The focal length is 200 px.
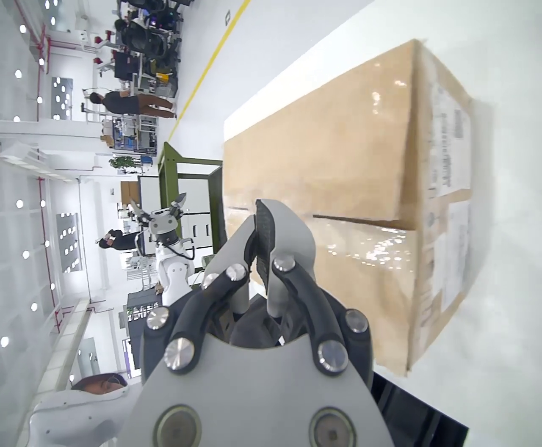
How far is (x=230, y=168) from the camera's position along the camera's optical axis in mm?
359

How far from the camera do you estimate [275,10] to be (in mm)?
1382

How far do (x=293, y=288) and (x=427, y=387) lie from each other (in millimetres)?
369

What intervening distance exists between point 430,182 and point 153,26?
5145 mm

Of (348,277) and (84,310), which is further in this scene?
(84,310)

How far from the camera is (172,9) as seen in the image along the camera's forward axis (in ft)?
10.683

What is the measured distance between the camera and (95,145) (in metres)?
5.047

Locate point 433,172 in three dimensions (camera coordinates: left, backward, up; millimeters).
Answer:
(-124, -136, 32)

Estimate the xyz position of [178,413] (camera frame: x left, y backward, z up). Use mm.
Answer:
(19, -44, -46)

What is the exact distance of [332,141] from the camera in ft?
0.574

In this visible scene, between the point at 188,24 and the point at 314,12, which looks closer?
the point at 314,12

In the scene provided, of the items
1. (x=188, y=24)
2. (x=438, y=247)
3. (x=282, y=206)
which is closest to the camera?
(x=282, y=206)

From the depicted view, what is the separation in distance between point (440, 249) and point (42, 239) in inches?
308.30

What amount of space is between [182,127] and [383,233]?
4.218 meters

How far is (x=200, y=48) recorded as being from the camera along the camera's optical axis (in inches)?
106.09

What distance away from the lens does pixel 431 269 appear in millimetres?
145

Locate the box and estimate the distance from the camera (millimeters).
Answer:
(339, 177), 171 millimeters

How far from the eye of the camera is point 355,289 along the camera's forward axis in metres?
0.171
